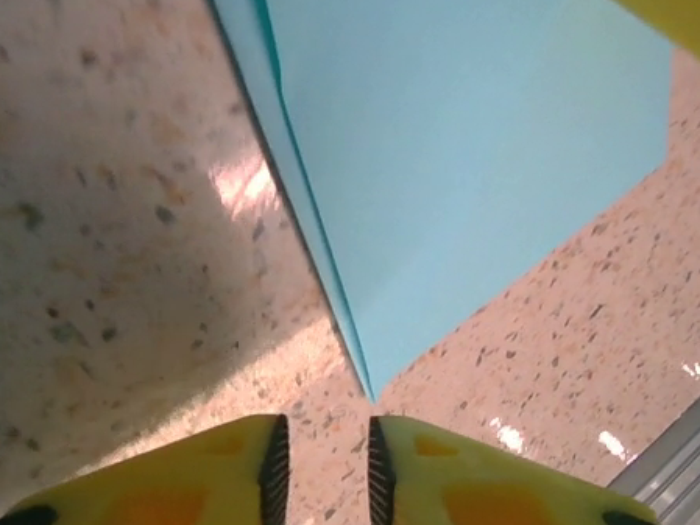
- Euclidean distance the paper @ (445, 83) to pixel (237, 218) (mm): 42
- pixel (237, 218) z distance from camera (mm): 89
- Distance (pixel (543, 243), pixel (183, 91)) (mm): 93
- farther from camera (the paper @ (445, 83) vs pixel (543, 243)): pixel (543, 243)
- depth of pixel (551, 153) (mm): 127
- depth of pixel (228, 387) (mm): 103
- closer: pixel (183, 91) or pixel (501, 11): pixel (183, 91)
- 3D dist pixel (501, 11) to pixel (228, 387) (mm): 79
